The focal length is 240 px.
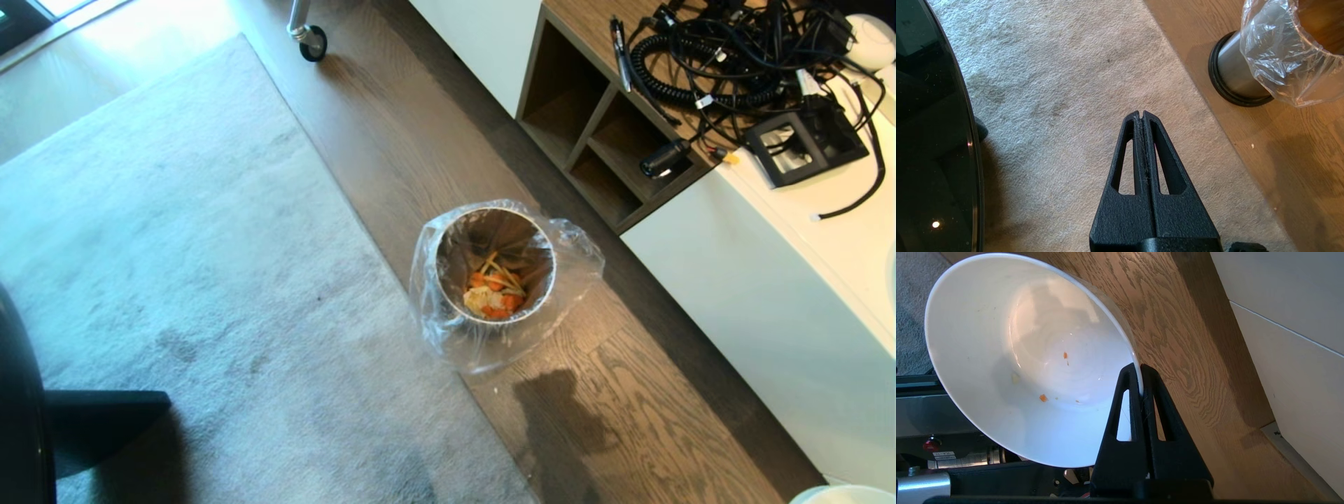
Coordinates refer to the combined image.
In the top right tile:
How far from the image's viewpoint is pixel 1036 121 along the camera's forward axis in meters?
0.69

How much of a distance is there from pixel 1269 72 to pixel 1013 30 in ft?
2.23

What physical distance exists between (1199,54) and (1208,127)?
0.22 metres

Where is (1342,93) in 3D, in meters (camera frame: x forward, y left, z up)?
(0.428, -0.393, 0.058)

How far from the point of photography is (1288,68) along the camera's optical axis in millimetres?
422

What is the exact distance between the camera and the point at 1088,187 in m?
0.67

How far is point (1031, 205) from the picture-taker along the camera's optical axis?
651mm

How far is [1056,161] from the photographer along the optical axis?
672 millimetres

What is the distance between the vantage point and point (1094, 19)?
74.7 centimetres

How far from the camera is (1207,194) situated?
2.196 feet

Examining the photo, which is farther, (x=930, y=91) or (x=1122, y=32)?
(x=1122, y=32)

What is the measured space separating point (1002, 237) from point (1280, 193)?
771 mm

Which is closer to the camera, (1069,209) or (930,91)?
(930,91)

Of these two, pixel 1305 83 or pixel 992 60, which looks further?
pixel 992 60

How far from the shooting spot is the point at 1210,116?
27.82 inches

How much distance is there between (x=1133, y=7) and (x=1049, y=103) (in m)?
0.39

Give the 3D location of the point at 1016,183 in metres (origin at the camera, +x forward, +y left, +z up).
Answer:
(0.659, 0.281, -0.156)
